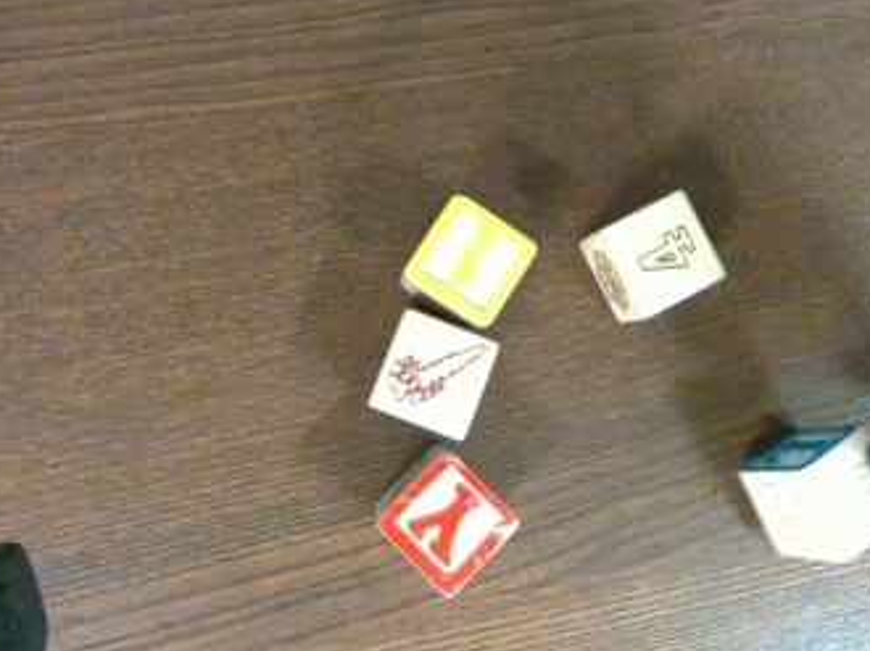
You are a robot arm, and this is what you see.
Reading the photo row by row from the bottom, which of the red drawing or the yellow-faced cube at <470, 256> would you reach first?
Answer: The red drawing
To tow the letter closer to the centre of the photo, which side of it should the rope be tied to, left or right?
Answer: Left
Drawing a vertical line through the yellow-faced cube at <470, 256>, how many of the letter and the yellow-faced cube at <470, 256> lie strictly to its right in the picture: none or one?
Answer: One
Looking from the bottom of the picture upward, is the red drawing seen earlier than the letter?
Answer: Yes
